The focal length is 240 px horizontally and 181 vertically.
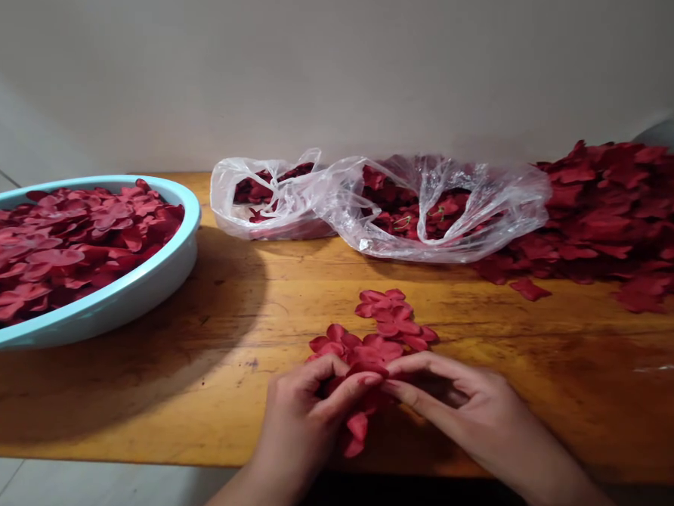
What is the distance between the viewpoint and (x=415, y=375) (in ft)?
0.65

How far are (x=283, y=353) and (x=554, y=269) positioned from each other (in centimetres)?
38.9

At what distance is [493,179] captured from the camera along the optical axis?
1.128ft

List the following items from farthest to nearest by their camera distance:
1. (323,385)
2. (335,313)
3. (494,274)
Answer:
(494,274), (335,313), (323,385)

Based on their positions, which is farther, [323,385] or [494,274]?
[494,274]

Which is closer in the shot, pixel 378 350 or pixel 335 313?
pixel 378 350

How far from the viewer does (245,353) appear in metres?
0.25

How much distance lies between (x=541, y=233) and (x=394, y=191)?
0.759ft

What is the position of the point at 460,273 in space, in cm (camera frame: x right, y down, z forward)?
(17.5, 4.0, 36.3)

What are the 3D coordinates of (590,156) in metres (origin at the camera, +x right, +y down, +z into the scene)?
(0.339, -0.171, 0.371)

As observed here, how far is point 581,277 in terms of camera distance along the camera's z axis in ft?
1.20

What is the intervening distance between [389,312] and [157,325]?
0.29 m

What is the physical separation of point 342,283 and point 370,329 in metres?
0.09

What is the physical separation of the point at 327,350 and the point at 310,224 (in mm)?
250

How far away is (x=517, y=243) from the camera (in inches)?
14.50

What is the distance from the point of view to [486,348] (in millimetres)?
275

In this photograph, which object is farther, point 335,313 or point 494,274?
point 494,274

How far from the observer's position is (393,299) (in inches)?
12.27

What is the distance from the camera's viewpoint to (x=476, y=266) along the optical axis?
370 millimetres

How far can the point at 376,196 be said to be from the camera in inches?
17.84

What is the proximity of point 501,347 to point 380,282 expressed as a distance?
16.0 cm

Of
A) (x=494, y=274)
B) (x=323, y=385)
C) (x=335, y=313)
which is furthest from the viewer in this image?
(x=494, y=274)

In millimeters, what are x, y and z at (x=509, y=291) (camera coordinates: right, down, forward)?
(227, 69, 341)
